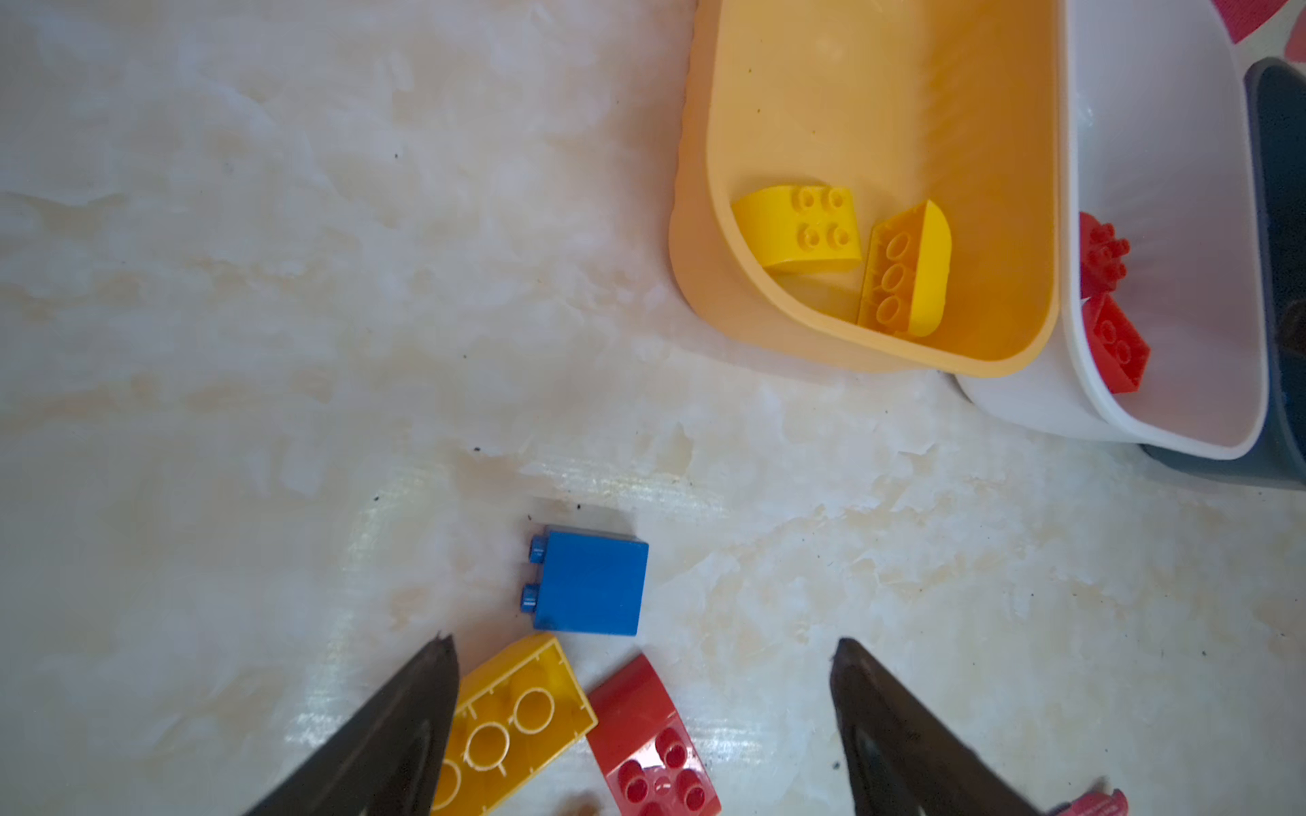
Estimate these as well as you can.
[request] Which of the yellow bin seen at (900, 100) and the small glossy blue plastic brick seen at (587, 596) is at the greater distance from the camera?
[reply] The yellow bin.
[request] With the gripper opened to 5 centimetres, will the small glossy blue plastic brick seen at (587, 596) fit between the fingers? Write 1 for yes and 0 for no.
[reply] 1
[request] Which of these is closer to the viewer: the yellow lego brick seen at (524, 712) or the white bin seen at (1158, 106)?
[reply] The yellow lego brick.
